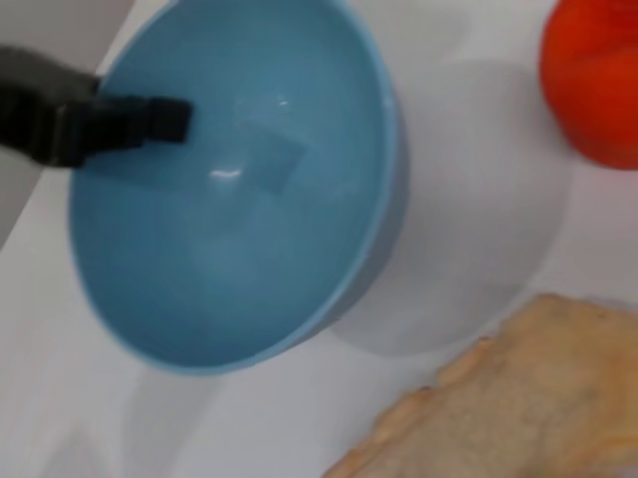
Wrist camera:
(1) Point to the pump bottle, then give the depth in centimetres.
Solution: I don't see a pump bottle.
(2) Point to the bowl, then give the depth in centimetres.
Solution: (240, 190), 31 centimeters
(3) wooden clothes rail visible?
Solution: no
